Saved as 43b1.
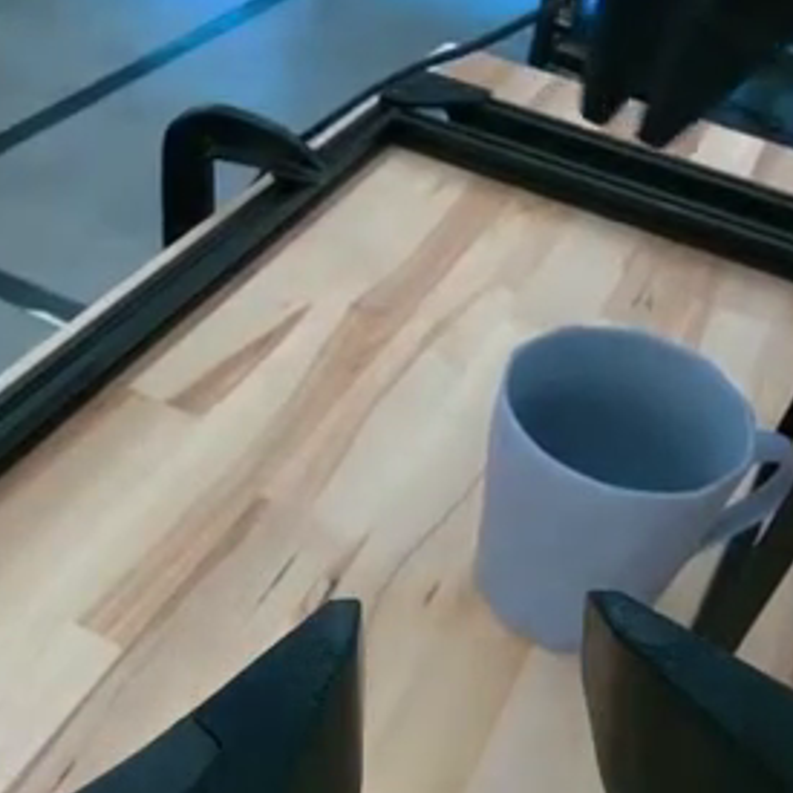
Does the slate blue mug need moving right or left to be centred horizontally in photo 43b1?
left
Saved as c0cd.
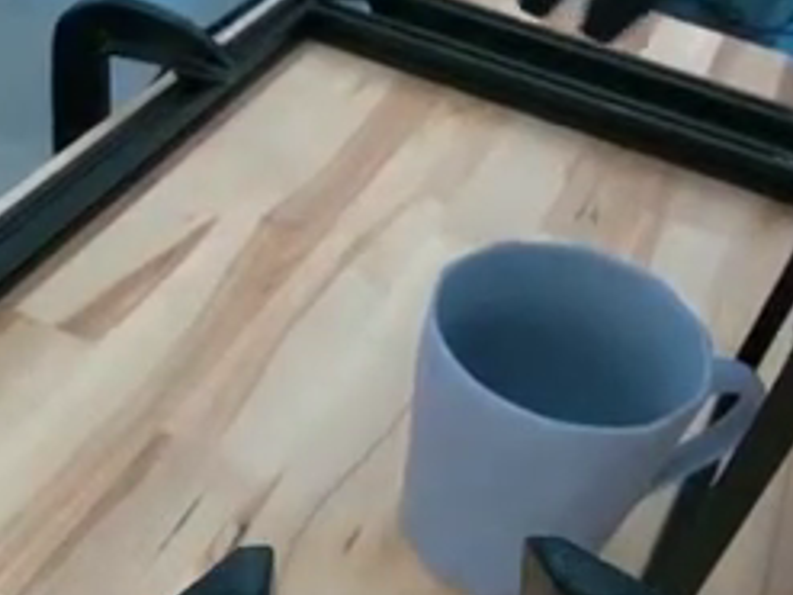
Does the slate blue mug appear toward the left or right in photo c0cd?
right
